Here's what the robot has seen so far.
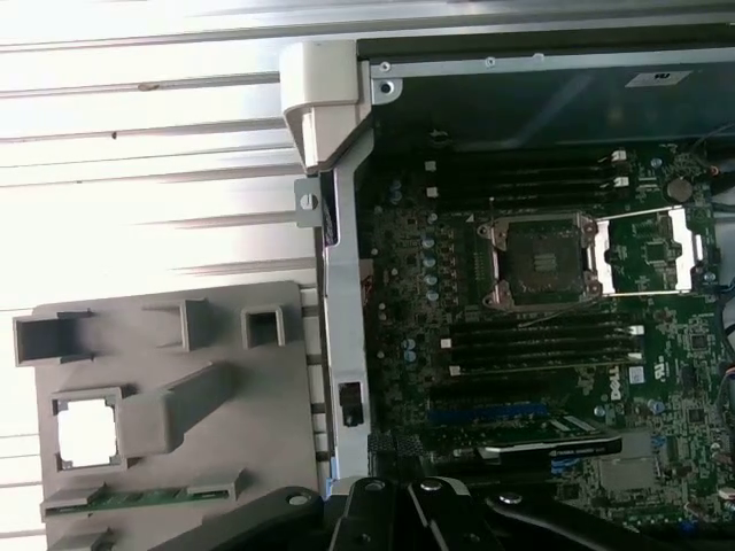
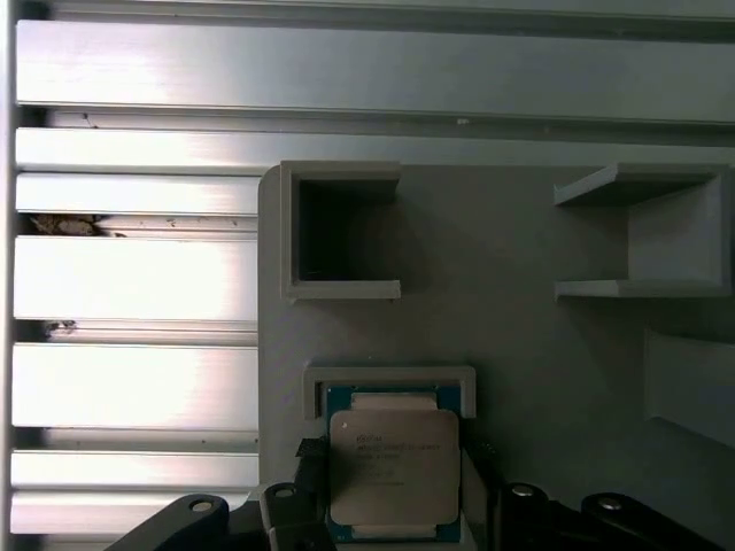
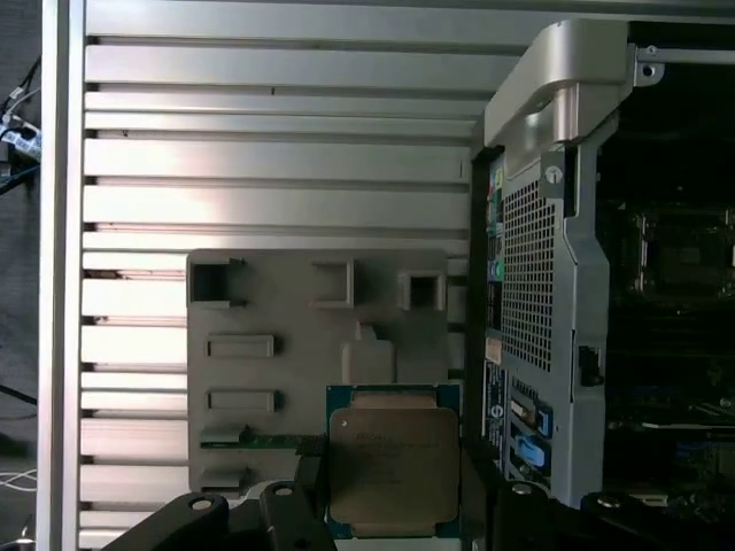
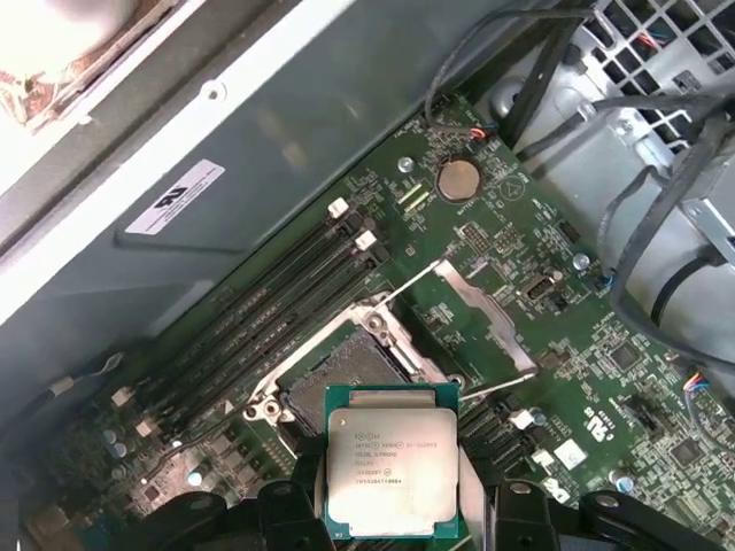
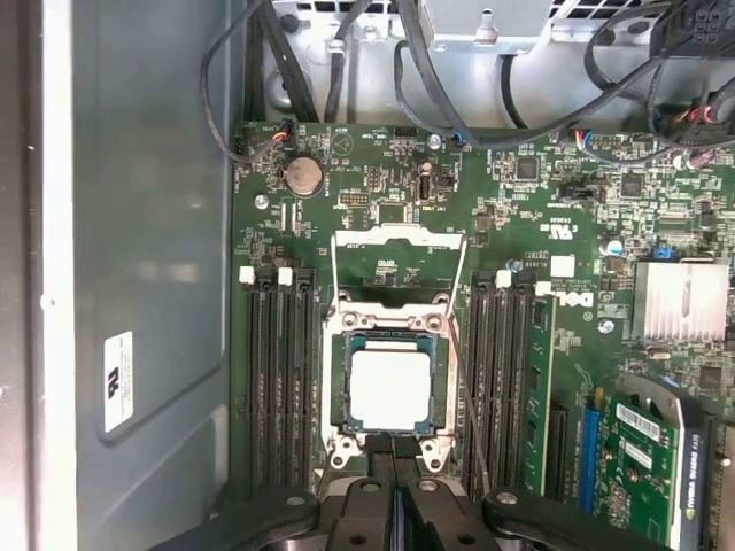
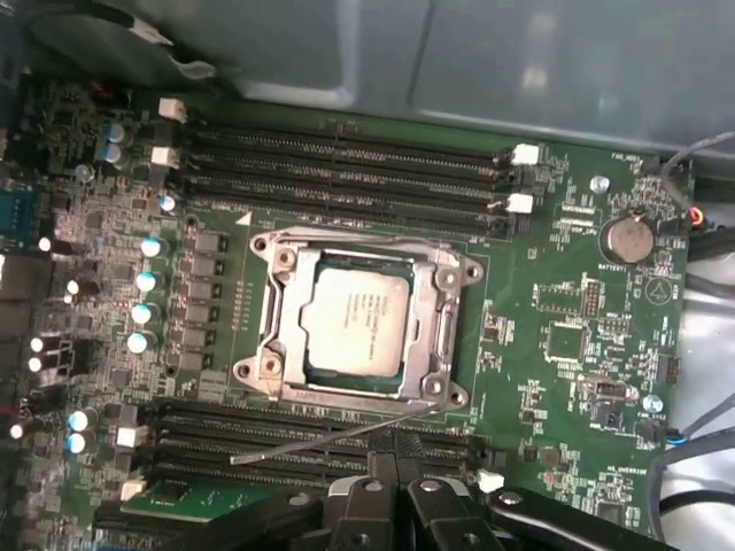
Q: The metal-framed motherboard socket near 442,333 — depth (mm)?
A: 197 millimetres
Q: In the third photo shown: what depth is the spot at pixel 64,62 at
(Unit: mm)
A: 381 millimetres
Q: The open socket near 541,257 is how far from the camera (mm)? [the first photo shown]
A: 361 millimetres
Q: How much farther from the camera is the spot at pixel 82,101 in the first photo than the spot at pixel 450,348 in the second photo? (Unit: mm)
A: 213 millimetres
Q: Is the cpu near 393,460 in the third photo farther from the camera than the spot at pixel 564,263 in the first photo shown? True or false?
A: False
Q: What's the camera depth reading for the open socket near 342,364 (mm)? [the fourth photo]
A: 237 millimetres
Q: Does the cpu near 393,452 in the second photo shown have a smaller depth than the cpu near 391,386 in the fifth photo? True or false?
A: True
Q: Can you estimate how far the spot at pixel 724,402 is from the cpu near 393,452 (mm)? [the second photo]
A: 100 millimetres
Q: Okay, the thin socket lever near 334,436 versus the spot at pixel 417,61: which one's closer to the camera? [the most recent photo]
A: The spot at pixel 417,61
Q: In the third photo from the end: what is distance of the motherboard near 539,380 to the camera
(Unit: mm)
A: 235 millimetres
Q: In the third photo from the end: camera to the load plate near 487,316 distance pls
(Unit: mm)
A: 235 millimetres
